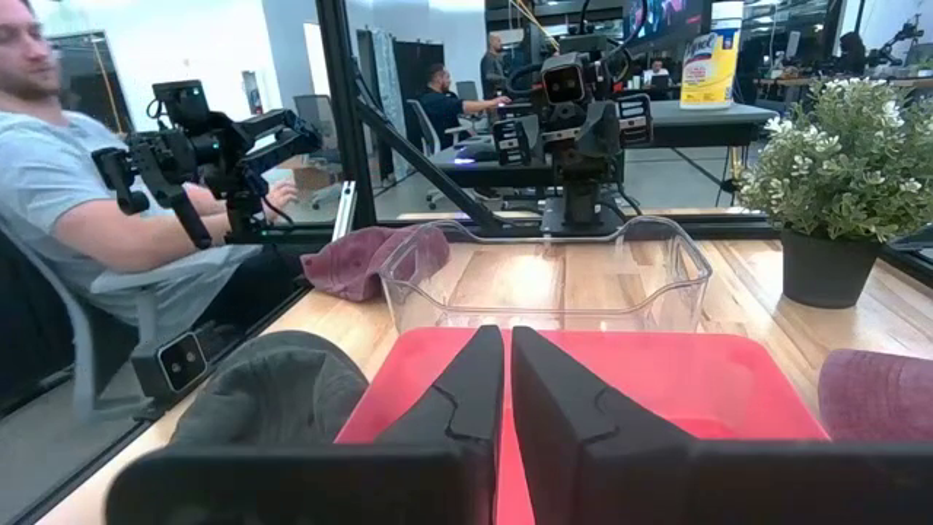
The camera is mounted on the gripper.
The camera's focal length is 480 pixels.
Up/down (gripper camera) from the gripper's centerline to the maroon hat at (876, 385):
Down.
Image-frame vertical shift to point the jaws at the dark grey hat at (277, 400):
Down.
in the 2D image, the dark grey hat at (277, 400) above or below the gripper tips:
Below.
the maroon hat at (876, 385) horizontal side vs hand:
Right.
